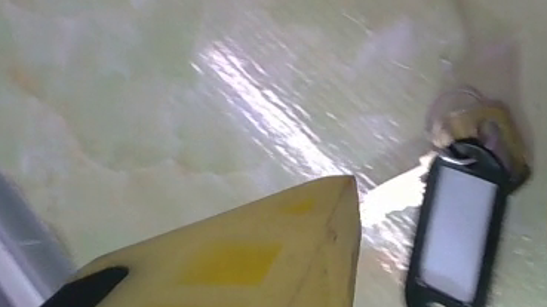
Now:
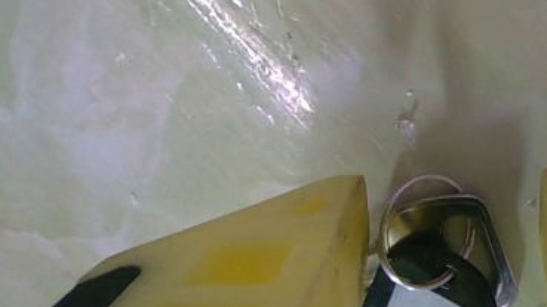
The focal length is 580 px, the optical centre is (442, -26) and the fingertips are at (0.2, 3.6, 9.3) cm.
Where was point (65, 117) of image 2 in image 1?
[225, 91]
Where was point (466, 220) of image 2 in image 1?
[488, 120]
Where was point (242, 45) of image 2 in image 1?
[333, 26]
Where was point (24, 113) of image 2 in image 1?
[200, 91]
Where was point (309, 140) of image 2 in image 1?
[382, 83]
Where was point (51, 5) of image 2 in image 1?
[215, 19]
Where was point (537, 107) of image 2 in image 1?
[528, 38]
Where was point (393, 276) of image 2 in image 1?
[441, 162]
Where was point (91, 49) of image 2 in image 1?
[240, 45]
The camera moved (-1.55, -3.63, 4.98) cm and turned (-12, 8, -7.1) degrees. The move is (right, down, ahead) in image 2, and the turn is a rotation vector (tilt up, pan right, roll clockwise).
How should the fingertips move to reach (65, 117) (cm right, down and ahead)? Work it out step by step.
Match in image 1: (225, 91)
Lens distortion: small
Corrected for the turn = (225, 91) rotated by (12, -8, 7.1) degrees = (125, -62)
Parallax in y = -62 - 117 = -179 px
Pixels from centre = -62 - (-26) = -36 px
Depth = (focal length * move down - pixels from centre * move ahead) / parallax = (580 * (-3.63) - (-36) * 4.98) / (-179) = (-2105.4 - (-179.28)) / (-179) = -1926.12 / (-179) = 10.8 cm
Right of the camera = (x - centre x) * depth / focal length = (65 - 442) * 10.8 / 580 = -7.0 cm
Down from the camera = (y - centre y) * depth / focal length = (117 - (-26)) * 10.8 / 580 = 2.7 cm
Offset = (right, down, depth) - fingertips = (-7.0, 2.7, 10.8) - (0.2, 3.6, 9.3) = (-7.2, -0.9, 1.5) cm
Between the fingers? no
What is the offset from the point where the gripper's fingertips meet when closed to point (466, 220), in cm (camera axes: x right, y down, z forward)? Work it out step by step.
Match in image 1: (488, 120)
Lens distortion: small
Corrected for the turn = (488, 120) rotated by (12, -8, 7.1) degrees = (396, -5)
Parallax in y = -5 - 220 = -225 px
Pixels from centre = -5 - (-26) = 21 px
Depth = (focal length * move down - pixels from centre * move ahead) / parallax = (580 * (-3.63) - 21 * 4.98) / (-225) = (-2105.4 - 104.58) / (-225) = -2209.98 / (-225) = 9.8 cm
Right of the camera = (x - centre x) * depth / focal length = (466 - 442) * 9.8 / 580 = 0.4 cm
Down from the camera = (y - centre y) * depth / focal length = (220 - (-26)) * 9.8 / 580 = 4.2 cm
Offset = (right, down, depth) - fingertips = (0.4, 4.2, 9.8) - (0.2, 3.6, 9.3) = (0.2, 0.6, 0.5) cm
Between the fingers? yes
